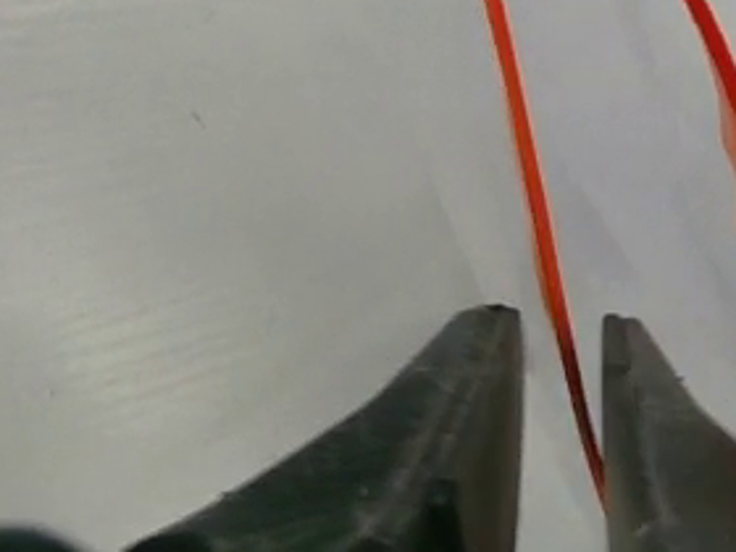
Weighing pixel (726, 298) against pixel (237, 19) for camera distance, the nearer is pixel (237, 19).
Pixel (632, 230) has a depth from the camera of 47 cm.
Between pixel (279, 166) and pixel (700, 61), the nearer to the camera turns out to be pixel (279, 166).
The depth of pixel (174, 350) is 29 cm.
